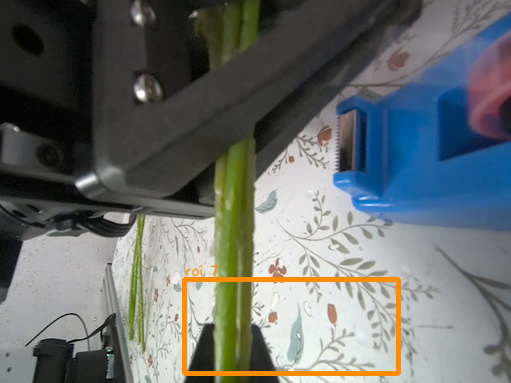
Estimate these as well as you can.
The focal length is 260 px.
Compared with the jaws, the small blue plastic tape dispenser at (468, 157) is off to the right.
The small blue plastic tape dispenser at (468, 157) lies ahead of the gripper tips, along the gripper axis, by 1.4 centimetres.
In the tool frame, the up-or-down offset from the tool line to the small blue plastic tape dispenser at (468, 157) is 6.1 centimetres up.
